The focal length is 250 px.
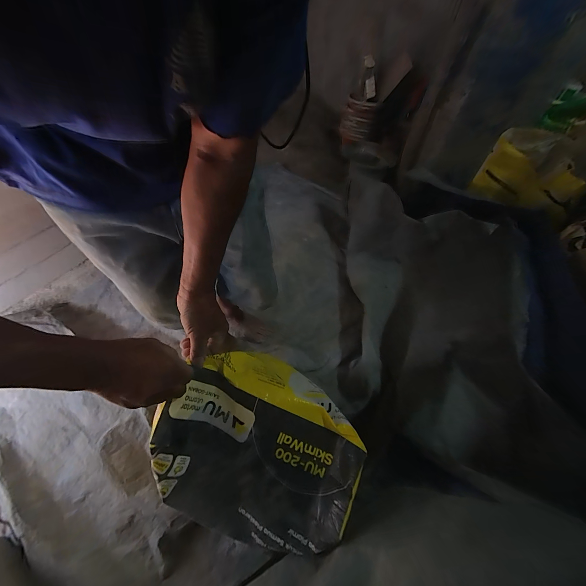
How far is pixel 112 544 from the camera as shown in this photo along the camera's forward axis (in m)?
0.610

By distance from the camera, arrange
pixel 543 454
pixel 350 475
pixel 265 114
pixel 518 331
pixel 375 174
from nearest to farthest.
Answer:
pixel 265 114 < pixel 350 475 < pixel 543 454 < pixel 518 331 < pixel 375 174

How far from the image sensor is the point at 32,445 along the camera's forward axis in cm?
72.9

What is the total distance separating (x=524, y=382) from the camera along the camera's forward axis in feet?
1.582

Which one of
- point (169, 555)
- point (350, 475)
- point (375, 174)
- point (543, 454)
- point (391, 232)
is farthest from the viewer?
point (375, 174)

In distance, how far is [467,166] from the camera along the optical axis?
111.0 cm

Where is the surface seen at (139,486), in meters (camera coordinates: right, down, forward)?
(-0.404, 0.511, 0.667)

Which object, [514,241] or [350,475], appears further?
[514,241]

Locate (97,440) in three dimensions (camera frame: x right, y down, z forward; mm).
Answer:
(-576, 433, 744)

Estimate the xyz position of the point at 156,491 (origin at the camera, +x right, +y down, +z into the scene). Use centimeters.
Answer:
(-35.4, 51.4, 65.4)

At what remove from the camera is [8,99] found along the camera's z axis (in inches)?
7.39

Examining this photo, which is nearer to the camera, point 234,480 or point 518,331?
point 234,480

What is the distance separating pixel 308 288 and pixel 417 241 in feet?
1.488

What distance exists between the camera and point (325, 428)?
420mm

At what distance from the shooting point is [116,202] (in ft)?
1.312

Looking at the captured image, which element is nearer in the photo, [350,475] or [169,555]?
[350,475]

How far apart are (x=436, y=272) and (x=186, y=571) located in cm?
102.0

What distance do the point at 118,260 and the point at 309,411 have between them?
42.7 centimetres

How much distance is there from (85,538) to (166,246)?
73.5cm

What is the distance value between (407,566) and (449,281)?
63.8 centimetres

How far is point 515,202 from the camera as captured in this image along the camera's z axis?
2.547ft

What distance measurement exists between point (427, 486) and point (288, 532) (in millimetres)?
226

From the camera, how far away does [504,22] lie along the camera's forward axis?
88.3cm
